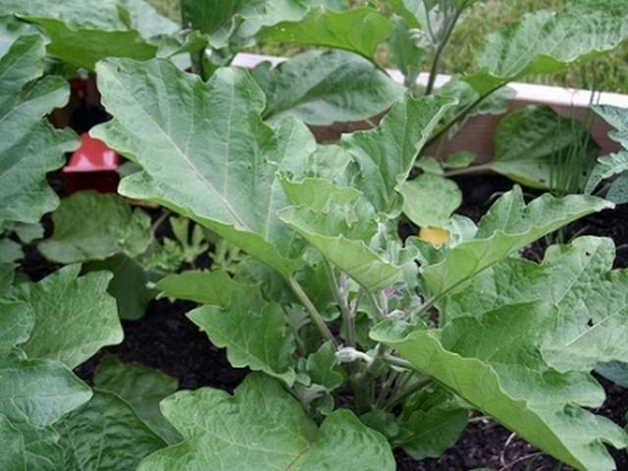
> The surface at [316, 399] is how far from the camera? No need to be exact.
5 feet
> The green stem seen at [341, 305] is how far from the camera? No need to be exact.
5 feet
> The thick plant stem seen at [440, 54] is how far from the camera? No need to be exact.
6 feet
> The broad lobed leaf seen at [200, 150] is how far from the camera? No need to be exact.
5 feet
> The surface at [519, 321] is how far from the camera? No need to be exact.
5 feet
